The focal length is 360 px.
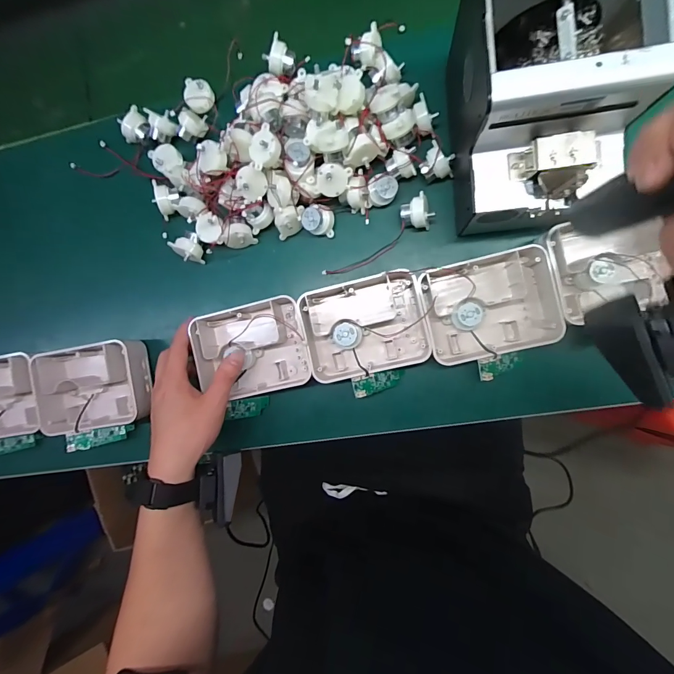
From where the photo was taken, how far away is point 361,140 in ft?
1.162

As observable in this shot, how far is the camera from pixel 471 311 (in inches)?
14.22

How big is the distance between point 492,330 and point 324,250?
20.9cm

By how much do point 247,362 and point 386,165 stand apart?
26.5cm

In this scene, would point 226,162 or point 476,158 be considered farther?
point 226,162

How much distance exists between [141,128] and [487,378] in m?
0.481

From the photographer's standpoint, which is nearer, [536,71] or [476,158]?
[536,71]

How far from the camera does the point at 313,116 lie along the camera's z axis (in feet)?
1.209

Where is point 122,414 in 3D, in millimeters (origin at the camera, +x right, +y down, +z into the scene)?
(-263, 95, 441)

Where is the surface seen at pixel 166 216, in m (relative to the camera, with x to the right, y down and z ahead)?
(-0.205, -0.145, 0.434)

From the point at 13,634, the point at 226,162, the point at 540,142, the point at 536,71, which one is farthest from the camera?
the point at 13,634

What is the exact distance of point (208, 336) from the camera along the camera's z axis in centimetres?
41.7

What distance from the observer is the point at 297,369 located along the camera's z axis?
42.4cm

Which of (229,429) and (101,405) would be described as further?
(101,405)

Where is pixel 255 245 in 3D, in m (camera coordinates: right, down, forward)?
(-0.097, -0.110, 0.431)

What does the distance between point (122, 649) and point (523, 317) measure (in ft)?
1.643

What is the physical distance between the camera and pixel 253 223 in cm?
41.2

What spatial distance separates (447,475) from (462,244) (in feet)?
0.979

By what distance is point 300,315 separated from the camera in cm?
39.1

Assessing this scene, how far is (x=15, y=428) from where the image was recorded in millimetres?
476

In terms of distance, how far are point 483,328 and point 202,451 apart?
318 mm

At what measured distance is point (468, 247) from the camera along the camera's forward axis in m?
0.399

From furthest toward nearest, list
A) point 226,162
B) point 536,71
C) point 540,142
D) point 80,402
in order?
point 80,402 → point 226,162 → point 540,142 → point 536,71
